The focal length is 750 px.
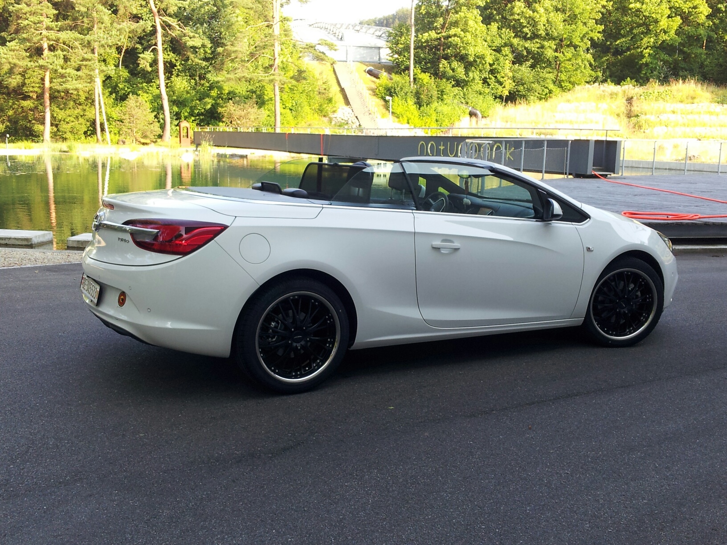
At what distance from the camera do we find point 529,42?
257ft

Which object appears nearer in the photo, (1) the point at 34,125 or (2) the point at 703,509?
(2) the point at 703,509

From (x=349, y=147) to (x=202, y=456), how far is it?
28.7 metres

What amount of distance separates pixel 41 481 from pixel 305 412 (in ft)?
4.78

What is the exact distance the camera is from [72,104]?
60.0m

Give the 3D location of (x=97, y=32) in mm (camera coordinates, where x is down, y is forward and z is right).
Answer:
(-17883, 56062, -19806)

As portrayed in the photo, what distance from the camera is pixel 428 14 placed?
76.6m

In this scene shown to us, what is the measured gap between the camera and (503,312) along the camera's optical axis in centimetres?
521

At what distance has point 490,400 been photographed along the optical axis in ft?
15.0

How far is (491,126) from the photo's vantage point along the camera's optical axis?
136 feet

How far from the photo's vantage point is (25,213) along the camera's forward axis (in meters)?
18.8

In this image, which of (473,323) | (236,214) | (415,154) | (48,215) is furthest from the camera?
(415,154)

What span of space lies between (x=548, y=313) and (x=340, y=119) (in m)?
66.5

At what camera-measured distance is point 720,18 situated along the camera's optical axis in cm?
7181

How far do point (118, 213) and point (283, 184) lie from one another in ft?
4.72

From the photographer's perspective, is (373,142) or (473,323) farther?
(373,142)

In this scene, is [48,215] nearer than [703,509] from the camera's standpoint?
No

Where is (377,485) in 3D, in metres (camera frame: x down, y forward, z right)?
(0.96, 3.41, 0.06)

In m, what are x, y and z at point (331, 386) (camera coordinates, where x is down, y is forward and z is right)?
(0.72, 4.77, -0.20)

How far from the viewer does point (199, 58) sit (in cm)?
6519

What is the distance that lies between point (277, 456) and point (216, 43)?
67.4 meters

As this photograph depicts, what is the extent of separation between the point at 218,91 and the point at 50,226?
174 feet

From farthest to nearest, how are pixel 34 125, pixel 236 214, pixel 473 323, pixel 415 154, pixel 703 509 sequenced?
1. pixel 34 125
2. pixel 415 154
3. pixel 473 323
4. pixel 236 214
5. pixel 703 509
